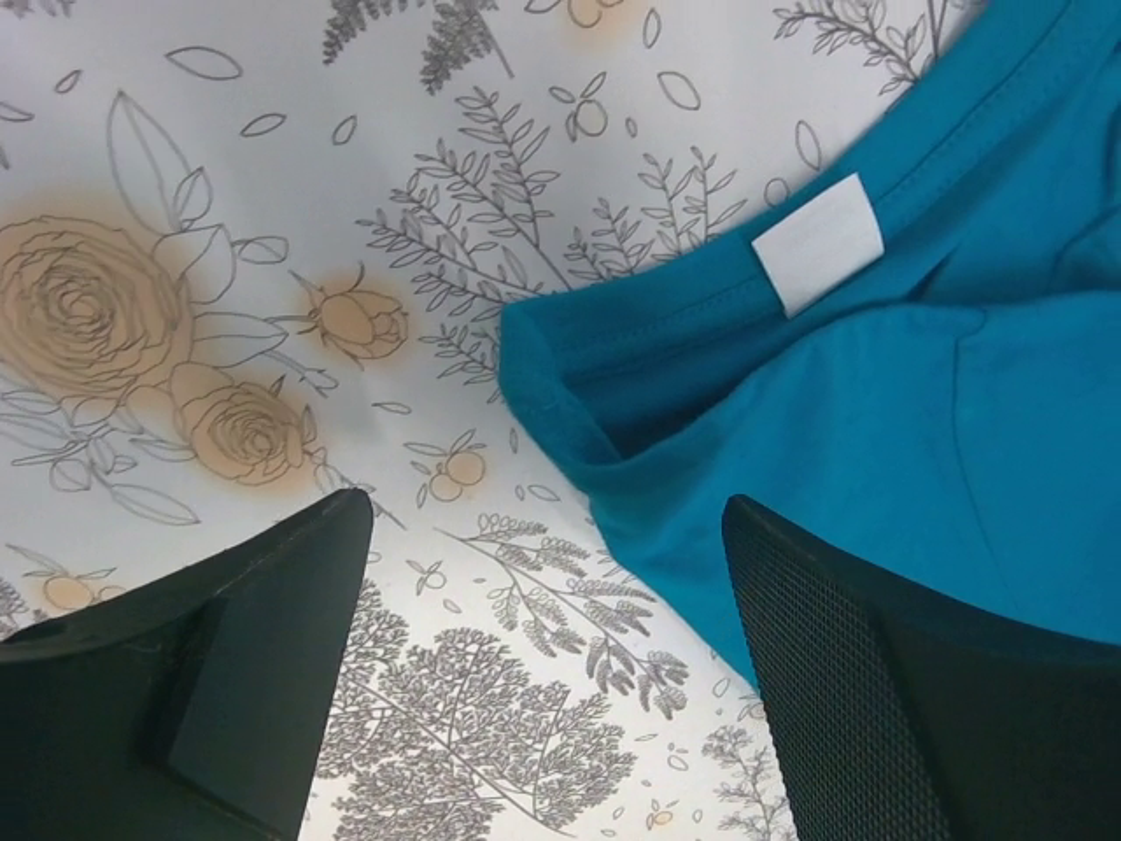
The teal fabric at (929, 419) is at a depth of 17.3 cm.
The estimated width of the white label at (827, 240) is 2.6 cm.
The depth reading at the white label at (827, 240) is 15.3 cm.
